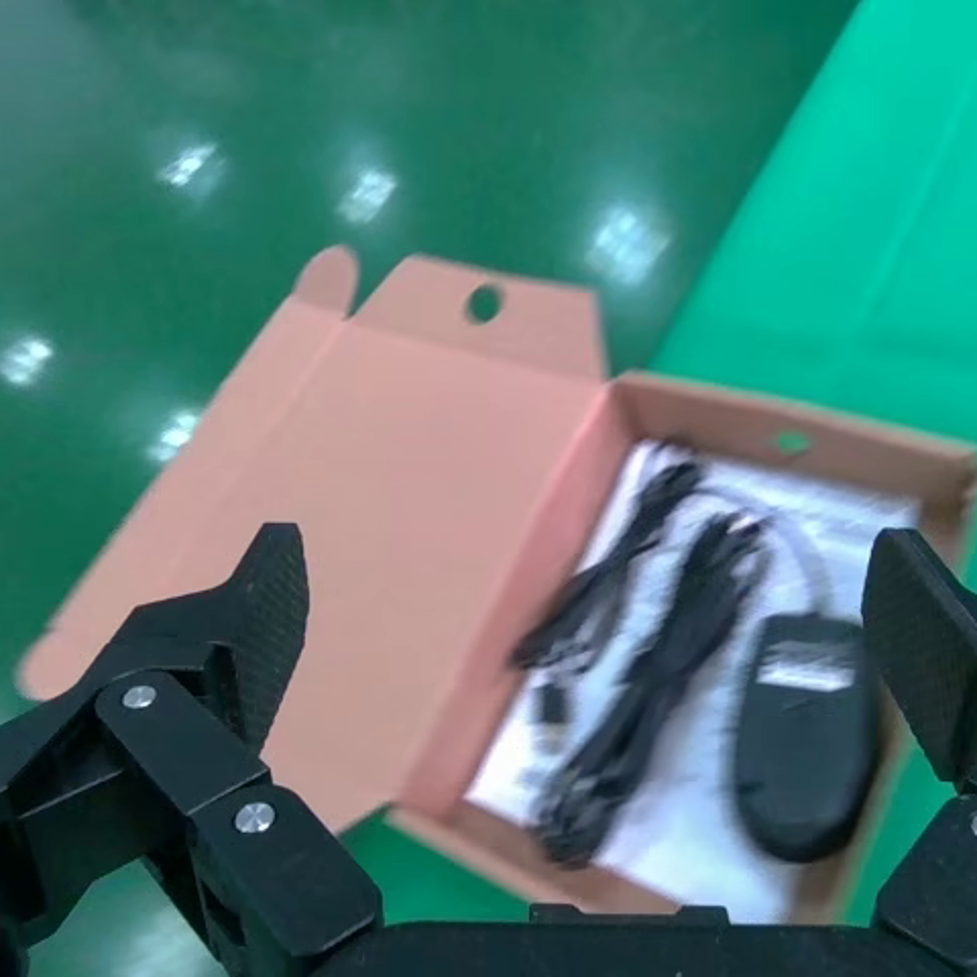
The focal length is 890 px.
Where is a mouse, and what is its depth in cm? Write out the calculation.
Location: (800, 729)
Edge pixels: (808, 613), (808, 861)
Apparent span = 861 - 613 = 248 px
Real span: about 10.0 cm
Depth = focal length * real span / apparent span = 890 * 10.0 / 248 = 35.9 cm
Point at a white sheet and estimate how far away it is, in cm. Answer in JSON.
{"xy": [849, 534], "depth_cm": 40.4}
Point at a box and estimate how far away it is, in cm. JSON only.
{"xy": [813, 432], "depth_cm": 40.2}
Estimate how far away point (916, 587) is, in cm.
13.9
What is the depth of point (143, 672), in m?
0.11
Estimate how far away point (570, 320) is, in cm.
48.5
